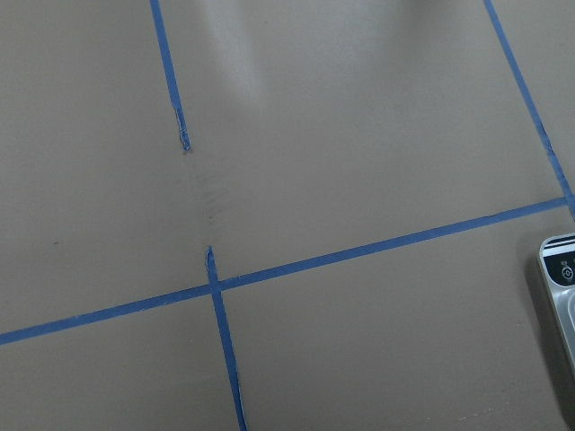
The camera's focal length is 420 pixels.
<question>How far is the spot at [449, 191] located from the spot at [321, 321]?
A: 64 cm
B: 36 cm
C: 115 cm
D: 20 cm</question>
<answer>D</answer>
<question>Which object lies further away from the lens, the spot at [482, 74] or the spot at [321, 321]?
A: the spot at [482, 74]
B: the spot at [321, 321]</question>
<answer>A</answer>
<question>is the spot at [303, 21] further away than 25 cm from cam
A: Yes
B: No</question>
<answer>A</answer>
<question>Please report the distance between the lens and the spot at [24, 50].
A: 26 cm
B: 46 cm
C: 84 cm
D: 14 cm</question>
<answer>B</answer>
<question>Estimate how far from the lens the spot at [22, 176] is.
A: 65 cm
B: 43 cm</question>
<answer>B</answer>
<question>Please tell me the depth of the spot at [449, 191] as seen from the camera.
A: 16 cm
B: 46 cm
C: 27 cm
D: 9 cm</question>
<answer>B</answer>
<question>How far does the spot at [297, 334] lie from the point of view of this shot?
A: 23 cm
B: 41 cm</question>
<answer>B</answer>
